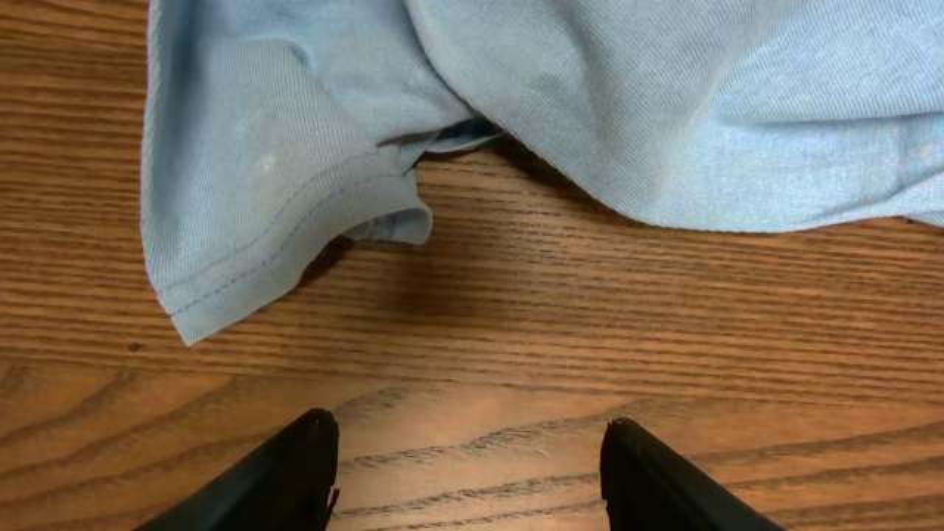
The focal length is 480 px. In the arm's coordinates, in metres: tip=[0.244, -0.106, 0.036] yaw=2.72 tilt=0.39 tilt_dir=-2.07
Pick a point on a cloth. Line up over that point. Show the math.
Cloth: at (735, 115)
Where the gripper would land: (465, 370)
Offset right in the picture ≈ 0.072 m
Offset up in the picture ≈ 0.073 m
Picture right, in the arm's axes = (cos(yaw), sin(yaw)) = (cos(2.72), sin(2.72)) = (-0.912, 0.409)
Picture up, in the arm's axes = (-sin(yaw), cos(yaw)) = (-0.409, -0.912)
Move = offset right · picture right + offset up · picture up = 0.072 · (-0.912, 0.409) + 0.073 · (-0.409, -0.912) = (-0.096, -0.037) m
Goal = tip + move = (0.244, -0.106) + (-0.096, -0.037) = (0.148, -0.143) m
Distance to move = √((-0.096)² + (-0.037)²) = 0.103 m
Lined up already (within 0.02 m)? 0.103 ≥ 0.02, so no
